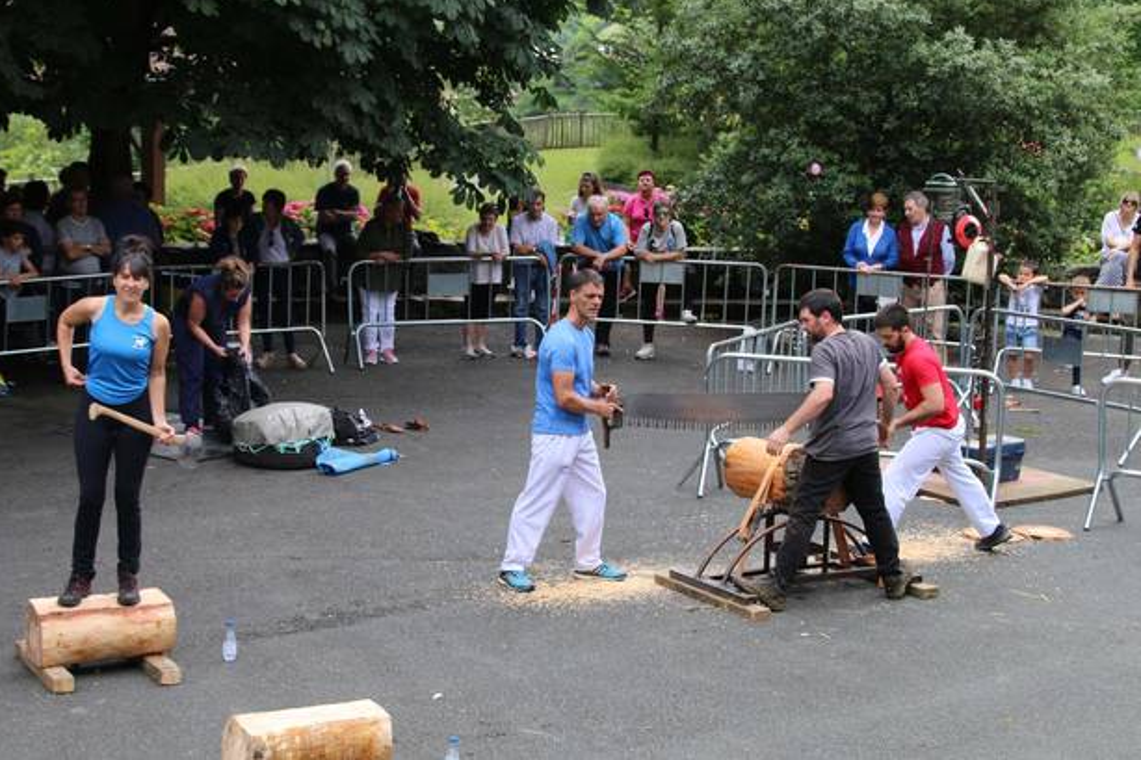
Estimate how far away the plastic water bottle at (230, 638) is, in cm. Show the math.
Endpoints: (229, 619), (229, 663)
Actual size ≈ 22.6 cm
Size in pixels = 663 - 619 = 44 px
Focal length ≈ 1750 px
Distance = focal length · actual size / size in pixels = 1750 · 22.6 / 44 = 898.9 cm
